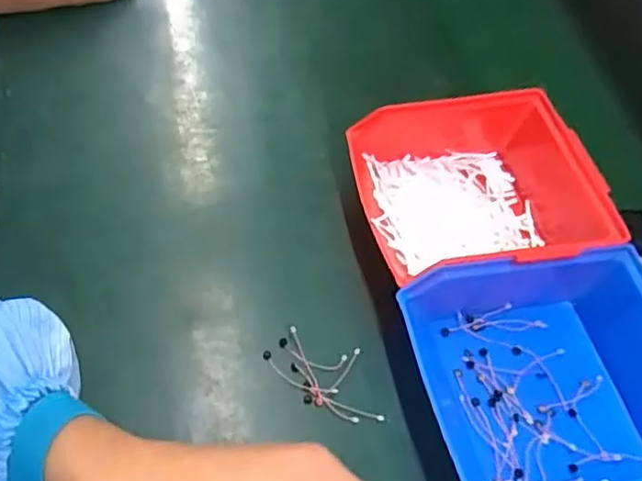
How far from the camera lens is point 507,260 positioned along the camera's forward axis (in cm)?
36.0

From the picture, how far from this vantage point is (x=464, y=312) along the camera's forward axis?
403mm

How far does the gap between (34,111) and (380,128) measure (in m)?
0.252

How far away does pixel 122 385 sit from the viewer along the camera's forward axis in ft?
1.112

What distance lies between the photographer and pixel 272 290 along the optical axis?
388 mm

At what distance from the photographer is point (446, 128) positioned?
1.427 ft

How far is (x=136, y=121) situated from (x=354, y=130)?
0.162m

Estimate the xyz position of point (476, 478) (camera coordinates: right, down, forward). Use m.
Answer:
(0.080, 0.128, 0.359)

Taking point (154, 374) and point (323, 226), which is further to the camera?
point (323, 226)

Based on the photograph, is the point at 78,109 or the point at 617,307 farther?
the point at 78,109

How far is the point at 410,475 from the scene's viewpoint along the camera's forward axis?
1.182ft

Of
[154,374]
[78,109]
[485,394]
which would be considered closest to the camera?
[154,374]

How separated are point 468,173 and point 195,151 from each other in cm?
19.7

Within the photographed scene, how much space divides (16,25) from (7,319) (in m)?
0.305

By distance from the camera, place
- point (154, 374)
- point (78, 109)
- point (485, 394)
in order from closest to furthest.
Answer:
point (154, 374) → point (485, 394) → point (78, 109)

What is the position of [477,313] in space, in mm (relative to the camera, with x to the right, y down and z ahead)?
(94, 44, 407)

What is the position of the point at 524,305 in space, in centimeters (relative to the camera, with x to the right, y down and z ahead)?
(12.3, 3.9, 41.2)

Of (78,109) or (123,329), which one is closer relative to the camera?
(123,329)

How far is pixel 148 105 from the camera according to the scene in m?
0.442

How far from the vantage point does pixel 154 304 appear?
1.212 ft

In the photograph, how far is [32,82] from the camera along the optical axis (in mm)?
432

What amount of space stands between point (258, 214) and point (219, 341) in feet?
0.305

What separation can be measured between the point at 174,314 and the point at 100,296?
1.90 inches
